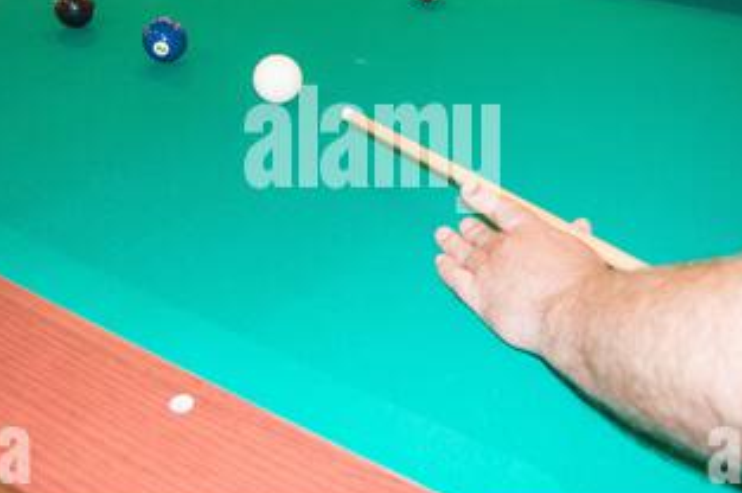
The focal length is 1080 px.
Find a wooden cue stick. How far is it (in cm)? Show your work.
Location: (472, 176)
Edges: (342, 114), (648, 266)
Span in pixels = sqrt((648 - 342)**2 + (266 - 114)**2) = 342 px
Real span ~ 32.0 cm
Depth = focal length * real span / span in pixels = 1080 * 32.0 / 342 = 101.1 cm
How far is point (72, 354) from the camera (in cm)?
77.7
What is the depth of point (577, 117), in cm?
116.2
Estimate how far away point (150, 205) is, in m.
0.97
